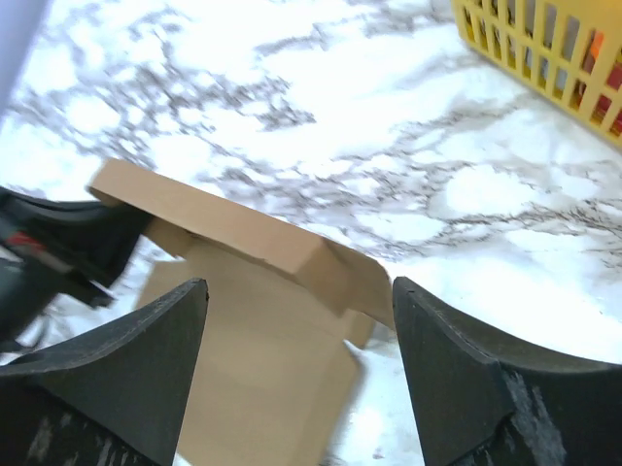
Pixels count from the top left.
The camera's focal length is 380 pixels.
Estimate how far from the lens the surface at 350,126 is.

I'd estimate 36.6 centimeters.

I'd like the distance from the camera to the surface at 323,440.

Maybe 31.2 centimeters.

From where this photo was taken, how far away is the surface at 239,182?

Maybe 40.1 centimeters.

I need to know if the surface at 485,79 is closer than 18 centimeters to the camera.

No

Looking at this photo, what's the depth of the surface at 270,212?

It's roughly 37.9 centimeters from the lens.

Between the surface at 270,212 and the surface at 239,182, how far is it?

Roughly 5.3 centimeters.

